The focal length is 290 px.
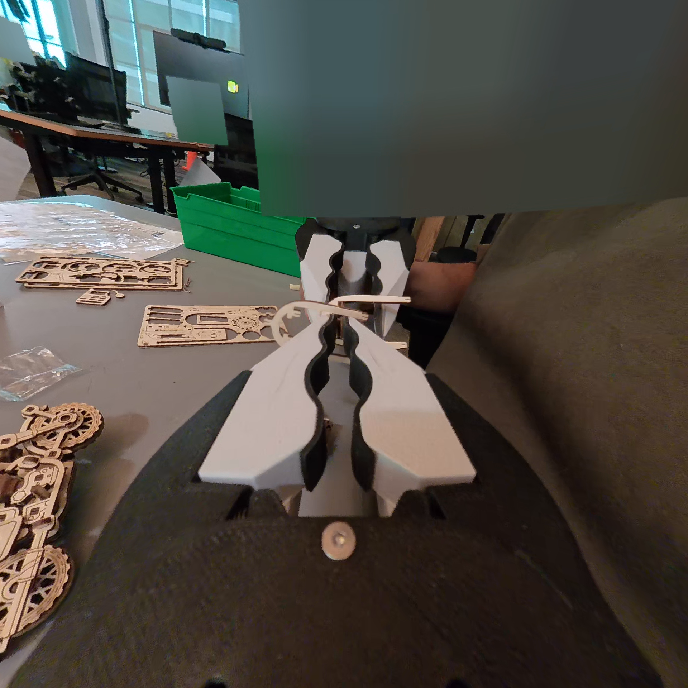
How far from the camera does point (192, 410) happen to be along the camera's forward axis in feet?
0.837

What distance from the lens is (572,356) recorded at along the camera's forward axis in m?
0.171

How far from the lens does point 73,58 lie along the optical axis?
86.61 inches

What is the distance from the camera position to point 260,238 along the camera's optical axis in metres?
0.519

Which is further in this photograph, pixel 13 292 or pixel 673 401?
pixel 13 292

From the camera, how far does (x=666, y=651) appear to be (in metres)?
0.105

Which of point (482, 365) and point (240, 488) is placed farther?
point (482, 365)

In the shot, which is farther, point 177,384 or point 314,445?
point 177,384

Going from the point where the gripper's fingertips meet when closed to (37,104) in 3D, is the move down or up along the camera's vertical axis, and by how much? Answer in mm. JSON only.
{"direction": "up", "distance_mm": 1361}

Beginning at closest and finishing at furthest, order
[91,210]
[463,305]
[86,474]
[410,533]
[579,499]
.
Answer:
[410,533], [579,499], [86,474], [463,305], [91,210]

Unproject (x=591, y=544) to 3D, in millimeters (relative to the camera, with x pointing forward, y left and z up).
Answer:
(135, -116, -94)

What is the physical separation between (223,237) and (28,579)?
50.6cm

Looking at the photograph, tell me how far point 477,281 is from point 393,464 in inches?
10.68

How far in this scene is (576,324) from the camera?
0.177 metres

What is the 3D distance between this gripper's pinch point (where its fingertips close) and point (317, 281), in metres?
0.045

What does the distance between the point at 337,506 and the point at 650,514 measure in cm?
16.9

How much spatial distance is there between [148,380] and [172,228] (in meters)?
0.490

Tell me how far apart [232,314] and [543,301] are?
0.348 metres

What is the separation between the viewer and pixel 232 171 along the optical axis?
2.970 m

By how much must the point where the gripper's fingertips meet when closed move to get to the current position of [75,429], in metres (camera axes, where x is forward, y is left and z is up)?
(0.032, 0.171, -0.069)

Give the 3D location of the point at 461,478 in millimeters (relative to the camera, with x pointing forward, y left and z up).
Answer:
(64, -26, -30)

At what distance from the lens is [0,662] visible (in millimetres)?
126

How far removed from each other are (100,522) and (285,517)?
0.195m

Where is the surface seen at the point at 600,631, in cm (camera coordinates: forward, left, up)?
(4.4, -3.9, -4.3)

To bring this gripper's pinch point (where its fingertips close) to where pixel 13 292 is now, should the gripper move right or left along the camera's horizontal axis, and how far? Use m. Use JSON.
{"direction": "left", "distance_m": 0.382}

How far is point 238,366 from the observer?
0.315m

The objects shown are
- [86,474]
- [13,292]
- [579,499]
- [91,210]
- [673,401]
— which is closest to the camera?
[673,401]
